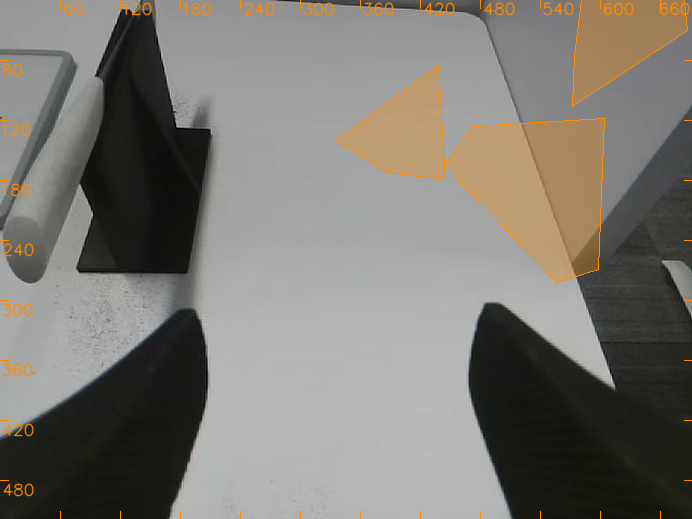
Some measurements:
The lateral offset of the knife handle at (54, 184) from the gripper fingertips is 13.2 cm left.
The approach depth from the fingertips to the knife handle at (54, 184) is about 14.2 cm.
